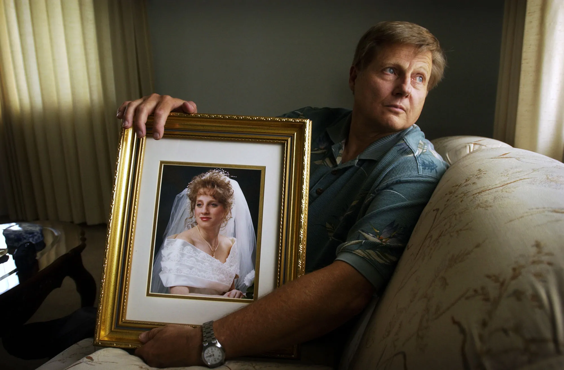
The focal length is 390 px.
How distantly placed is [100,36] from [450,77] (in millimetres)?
2282

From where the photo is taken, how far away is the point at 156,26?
2.72 meters

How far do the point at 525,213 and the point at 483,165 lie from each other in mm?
289

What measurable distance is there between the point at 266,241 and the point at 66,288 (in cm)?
190

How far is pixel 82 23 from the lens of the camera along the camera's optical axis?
2582 mm

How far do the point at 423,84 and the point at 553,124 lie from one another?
1.85 feet

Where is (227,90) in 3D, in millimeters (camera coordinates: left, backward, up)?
(383, -2711, 661)

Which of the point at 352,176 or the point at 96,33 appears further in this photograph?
the point at 96,33

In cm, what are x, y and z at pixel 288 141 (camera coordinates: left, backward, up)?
(-1, -84, 9)

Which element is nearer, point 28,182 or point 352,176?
point 352,176

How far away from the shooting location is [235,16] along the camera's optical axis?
2602 mm

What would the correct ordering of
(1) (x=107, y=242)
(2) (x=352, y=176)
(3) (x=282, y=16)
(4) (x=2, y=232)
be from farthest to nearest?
1. (3) (x=282, y=16)
2. (4) (x=2, y=232)
3. (2) (x=352, y=176)
4. (1) (x=107, y=242)

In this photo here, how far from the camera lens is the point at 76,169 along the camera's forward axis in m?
2.81

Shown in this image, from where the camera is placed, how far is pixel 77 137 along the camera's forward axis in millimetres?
2732

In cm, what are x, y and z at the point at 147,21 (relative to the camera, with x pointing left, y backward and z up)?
(94, -271, 114)

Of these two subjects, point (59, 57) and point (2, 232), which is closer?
point (2, 232)

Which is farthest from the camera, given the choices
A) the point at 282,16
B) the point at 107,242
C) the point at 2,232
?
the point at 282,16

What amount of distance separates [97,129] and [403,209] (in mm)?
2495

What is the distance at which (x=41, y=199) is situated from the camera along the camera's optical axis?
9.53 feet

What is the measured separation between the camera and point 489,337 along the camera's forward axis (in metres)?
0.39

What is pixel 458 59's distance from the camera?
89.0 inches

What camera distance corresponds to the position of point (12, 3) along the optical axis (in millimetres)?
2547

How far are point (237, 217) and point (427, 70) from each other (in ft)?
2.31
